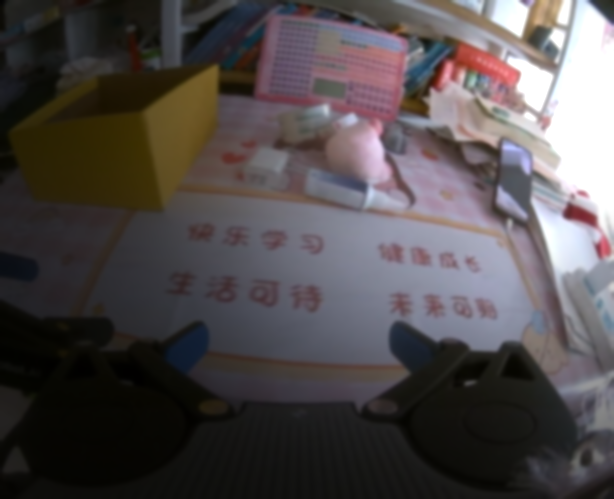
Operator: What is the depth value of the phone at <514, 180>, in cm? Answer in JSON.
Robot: {"value_cm": 37.1}
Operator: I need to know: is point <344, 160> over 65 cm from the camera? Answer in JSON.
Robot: {"value": false}
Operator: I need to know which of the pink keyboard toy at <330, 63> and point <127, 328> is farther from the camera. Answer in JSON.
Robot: {"value": "pink keyboard toy at <330, 63>"}
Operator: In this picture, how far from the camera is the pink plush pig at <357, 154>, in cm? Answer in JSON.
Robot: {"value_cm": 31.6}
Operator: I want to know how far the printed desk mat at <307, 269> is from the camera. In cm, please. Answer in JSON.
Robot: {"value_cm": 26.5}
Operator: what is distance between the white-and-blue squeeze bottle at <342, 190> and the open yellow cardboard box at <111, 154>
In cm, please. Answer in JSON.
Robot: {"value_cm": 25.3}
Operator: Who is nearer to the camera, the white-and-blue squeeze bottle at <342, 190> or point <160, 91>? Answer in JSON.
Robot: {"value": "white-and-blue squeeze bottle at <342, 190>"}
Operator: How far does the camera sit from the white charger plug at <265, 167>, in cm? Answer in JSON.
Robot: {"value_cm": 32.4}
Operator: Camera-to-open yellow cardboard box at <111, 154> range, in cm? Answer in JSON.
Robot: {"value_cm": 23.2}
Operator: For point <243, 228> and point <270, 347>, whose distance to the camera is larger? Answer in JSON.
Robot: {"value": "point <243, 228>"}
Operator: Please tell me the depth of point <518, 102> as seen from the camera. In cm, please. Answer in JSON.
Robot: {"value_cm": 50.4}
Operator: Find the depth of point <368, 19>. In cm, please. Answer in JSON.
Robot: {"value_cm": 48.5}
